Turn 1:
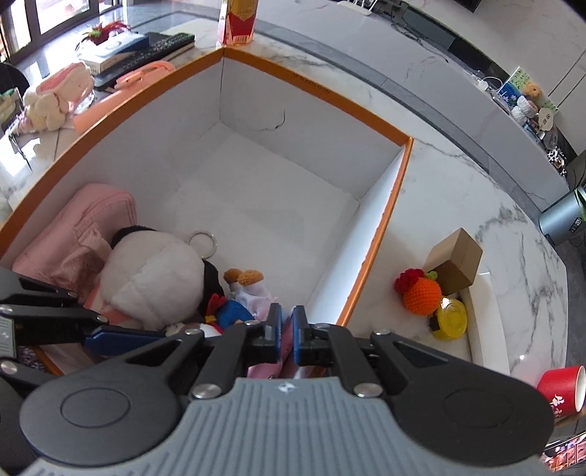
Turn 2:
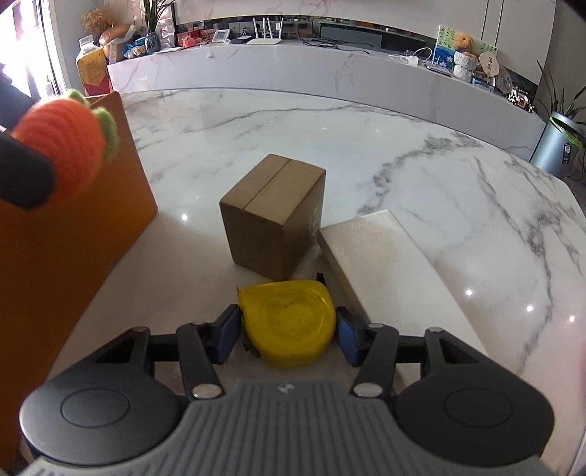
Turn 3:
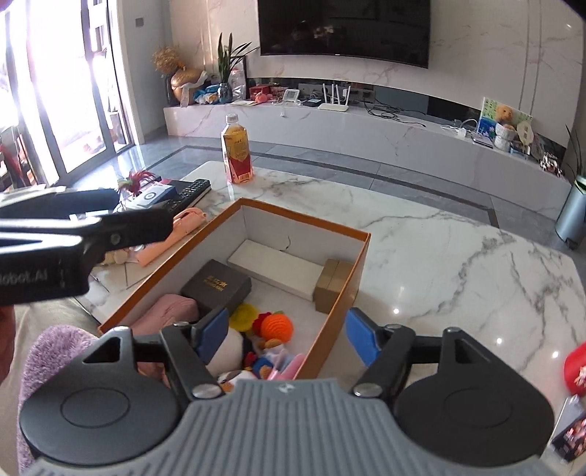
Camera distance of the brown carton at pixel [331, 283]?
Around 0.368 metres.
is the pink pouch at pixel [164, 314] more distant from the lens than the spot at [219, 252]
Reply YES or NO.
NO.
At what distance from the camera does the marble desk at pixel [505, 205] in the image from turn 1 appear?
Around 0.427 metres.
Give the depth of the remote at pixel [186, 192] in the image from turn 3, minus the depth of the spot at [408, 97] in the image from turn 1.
-0.650 metres.
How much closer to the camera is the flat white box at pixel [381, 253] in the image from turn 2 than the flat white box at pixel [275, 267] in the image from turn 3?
0.281 metres.
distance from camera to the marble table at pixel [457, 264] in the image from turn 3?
Around 0.471 metres.
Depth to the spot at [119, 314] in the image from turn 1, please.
Around 0.157 metres.
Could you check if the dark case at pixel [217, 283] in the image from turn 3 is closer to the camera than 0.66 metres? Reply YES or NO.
YES.
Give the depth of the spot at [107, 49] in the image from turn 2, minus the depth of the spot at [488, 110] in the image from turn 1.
0.311 metres.
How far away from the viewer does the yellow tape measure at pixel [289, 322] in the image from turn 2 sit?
Around 0.124 metres.
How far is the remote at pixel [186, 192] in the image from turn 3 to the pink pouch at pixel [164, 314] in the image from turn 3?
Around 0.417 metres.
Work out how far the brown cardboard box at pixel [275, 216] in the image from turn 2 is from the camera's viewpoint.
Around 0.141 metres.
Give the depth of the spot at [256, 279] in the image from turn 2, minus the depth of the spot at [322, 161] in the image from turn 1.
-0.111 metres.
